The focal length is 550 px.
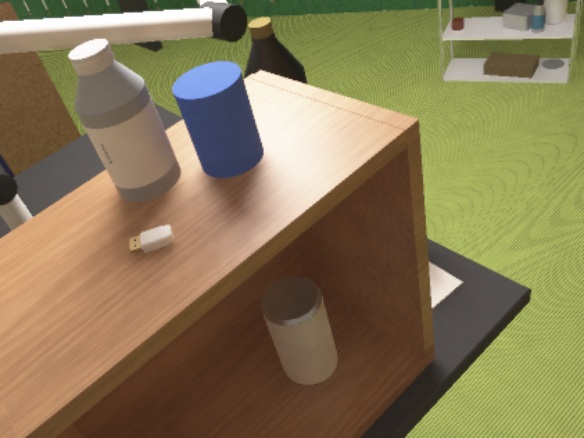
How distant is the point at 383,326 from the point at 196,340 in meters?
0.224

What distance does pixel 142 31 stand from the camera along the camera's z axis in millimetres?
781

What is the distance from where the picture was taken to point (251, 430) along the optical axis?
620mm

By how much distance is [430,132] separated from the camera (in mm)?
2410

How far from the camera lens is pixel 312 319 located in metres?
0.574

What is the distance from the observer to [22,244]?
430 millimetres

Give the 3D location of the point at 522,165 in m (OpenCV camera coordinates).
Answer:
(0.848, -0.200, 2.148)

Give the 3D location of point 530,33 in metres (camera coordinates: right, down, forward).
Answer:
(0.987, -0.773, 2.400)

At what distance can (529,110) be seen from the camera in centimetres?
238.4

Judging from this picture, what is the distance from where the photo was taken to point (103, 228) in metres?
0.425

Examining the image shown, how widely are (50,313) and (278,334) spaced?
274 millimetres

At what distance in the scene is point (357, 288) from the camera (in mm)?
667

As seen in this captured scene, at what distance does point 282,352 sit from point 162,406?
0.173m

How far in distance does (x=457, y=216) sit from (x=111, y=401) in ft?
5.353

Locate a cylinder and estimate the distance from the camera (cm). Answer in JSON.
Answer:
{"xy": [219, 118], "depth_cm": 40.3}

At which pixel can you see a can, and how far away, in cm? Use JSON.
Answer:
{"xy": [300, 329], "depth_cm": 57.4}

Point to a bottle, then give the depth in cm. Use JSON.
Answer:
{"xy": [122, 124], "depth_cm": 39.2}
